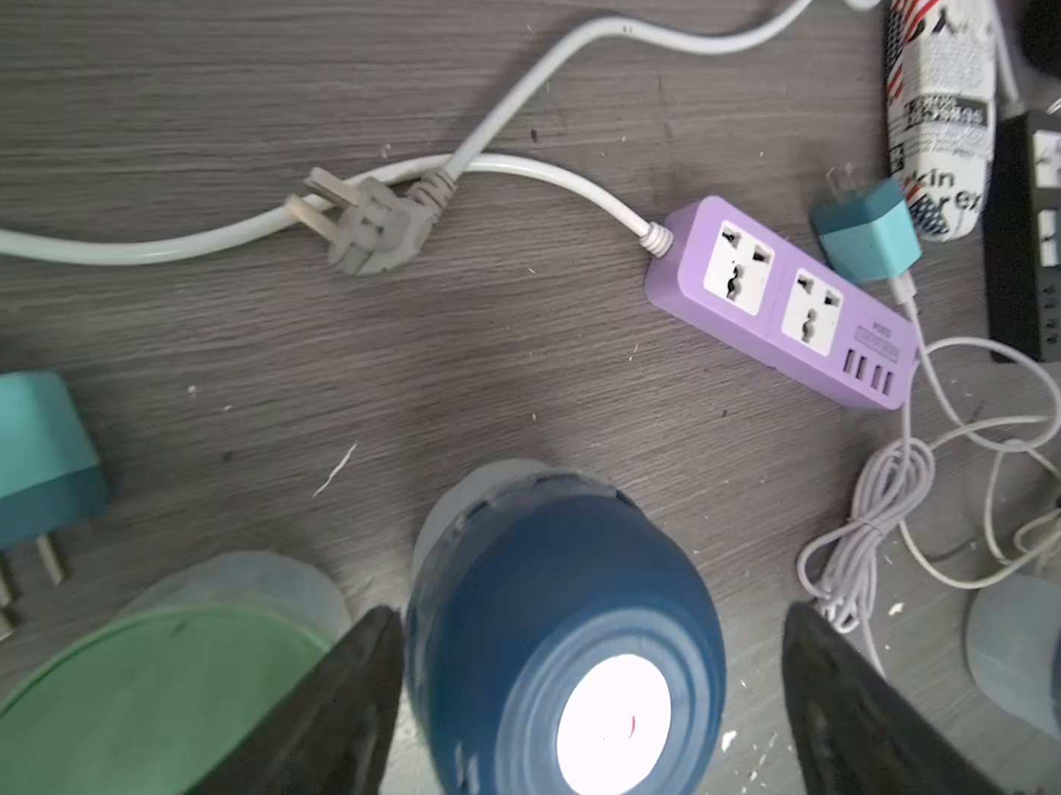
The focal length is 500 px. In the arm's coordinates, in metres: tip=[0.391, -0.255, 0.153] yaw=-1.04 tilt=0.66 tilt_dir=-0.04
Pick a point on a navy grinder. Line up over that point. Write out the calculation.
Navy grinder: pixel (565, 645)
Spot straight below the gripper: (546, 597)
Offset right in the picture: about 0.003 m
Offset up in the picture: about -0.009 m
Picture right, in the arm's axes = (cos(yaw), sin(yaw)) = (cos(-1.04), sin(-1.04)) = (0.506, -0.862)
Picture up, in the arm's axes = (-sin(yaw), cos(yaw)) = (0.862, 0.506)
Move = offset right * picture right + offset up * picture up = 0.003 * (0.506, -0.862) + (-0.009) * (0.862, 0.506) = (-0.006, -0.007) m
New position = tip + move = (0.391, -0.255) + (-0.006, -0.007) = (0.385, -0.262) m
Length of the move = sqrt((-0.006)^2 + (-0.007)^2) = 0.009 m
Lined up before moving (within 0.02 m)? 0.009 < 0.02, so yes
